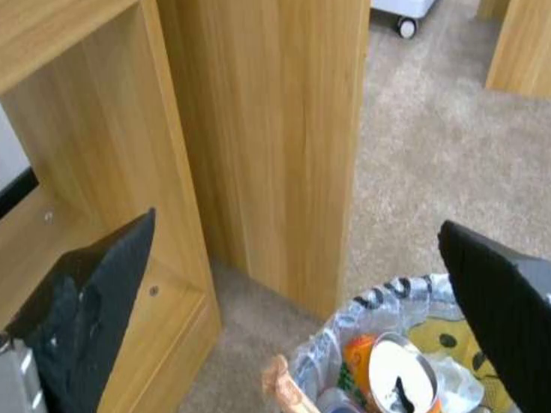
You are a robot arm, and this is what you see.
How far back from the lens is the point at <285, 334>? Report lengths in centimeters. approx. 57.1 centimeters
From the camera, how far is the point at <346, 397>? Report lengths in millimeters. approx. 291 millimeters
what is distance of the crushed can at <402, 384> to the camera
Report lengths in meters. approx. 0.285 meters
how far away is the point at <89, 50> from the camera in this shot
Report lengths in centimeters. approx. 40.5 centimeters
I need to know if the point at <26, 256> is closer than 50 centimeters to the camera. no
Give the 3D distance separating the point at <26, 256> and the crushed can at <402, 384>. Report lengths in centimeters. approx. 65.9 centimeters
